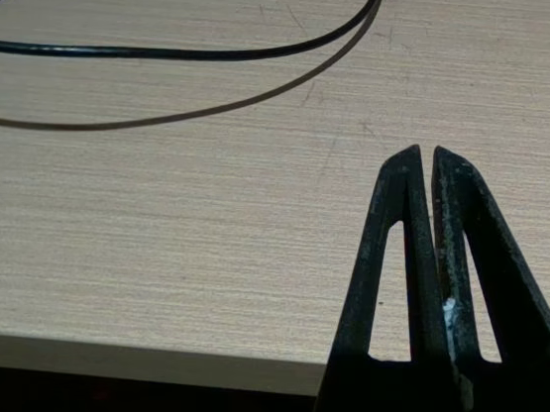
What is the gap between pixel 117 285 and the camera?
320 millimetres

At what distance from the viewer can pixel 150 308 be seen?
1.022ft

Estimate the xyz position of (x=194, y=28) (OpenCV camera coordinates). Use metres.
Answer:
(-0.052, -0.118, 0.434)

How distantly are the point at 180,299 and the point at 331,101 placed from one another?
151mm

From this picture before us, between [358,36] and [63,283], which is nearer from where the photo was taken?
[63,283]

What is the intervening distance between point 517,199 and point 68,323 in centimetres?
23.2

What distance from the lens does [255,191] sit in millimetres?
346

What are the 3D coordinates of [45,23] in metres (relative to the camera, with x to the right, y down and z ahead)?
(-0.149, -0.121, 0.445)

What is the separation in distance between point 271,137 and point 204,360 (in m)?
0.133

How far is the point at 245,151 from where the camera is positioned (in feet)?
1.195

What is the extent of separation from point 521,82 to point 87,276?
0.900 ft

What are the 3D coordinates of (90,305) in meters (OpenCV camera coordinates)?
(-0.085, 0.047, 0.315)

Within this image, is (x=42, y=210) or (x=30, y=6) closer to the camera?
(x=42, y=210)

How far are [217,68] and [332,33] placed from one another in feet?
0.251

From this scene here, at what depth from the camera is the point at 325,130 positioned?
370 millimetres

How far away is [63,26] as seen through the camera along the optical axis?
44.1 centimetres

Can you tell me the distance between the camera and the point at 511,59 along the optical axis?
397 millimetres

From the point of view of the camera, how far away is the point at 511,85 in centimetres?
38.3

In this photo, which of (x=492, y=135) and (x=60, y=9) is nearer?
(x=492, y=135)

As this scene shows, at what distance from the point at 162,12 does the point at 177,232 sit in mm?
185

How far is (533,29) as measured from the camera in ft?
1.359
